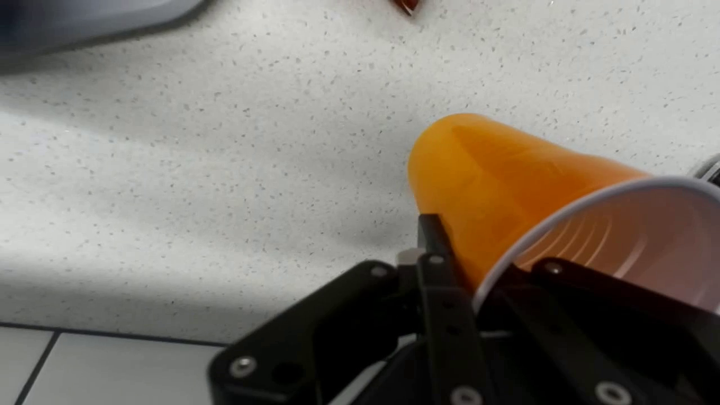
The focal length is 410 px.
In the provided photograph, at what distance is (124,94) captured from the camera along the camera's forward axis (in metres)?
0.260

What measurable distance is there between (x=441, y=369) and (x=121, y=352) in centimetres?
37.7

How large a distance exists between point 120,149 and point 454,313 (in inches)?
10.64

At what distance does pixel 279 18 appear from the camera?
0.251 m

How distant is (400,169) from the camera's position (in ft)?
1.062

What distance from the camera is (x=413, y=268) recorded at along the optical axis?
12.6 centimetres

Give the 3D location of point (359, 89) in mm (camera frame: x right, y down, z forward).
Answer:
(-3, -75, 283)

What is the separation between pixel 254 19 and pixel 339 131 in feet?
0.301

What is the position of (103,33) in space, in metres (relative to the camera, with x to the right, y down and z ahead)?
(-0.143, -0.090, 0.225)

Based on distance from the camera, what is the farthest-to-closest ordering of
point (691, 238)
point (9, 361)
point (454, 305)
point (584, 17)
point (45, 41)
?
point (9, 361) → point (584, 17) → point (45, 41) → point (691, 238) → point (454, 305)

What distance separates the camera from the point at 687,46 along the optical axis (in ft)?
1.001

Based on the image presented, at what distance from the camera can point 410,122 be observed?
30.4 cm

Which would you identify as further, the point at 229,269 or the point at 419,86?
the point at 229,269

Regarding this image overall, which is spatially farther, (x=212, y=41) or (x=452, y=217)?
(x=212, y=41)

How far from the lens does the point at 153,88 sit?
0.261 m

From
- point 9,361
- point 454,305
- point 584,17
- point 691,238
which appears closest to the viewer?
point 454,305

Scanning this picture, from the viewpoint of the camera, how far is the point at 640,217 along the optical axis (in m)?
0.158

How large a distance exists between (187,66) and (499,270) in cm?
23.1

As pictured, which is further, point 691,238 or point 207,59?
point 207,59

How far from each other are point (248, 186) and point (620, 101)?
29.6 cm

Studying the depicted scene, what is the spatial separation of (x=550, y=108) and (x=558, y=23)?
0.203 ft

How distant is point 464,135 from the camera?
18.6 centimetres

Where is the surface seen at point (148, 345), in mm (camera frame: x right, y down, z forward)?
(-196, 134, 373)
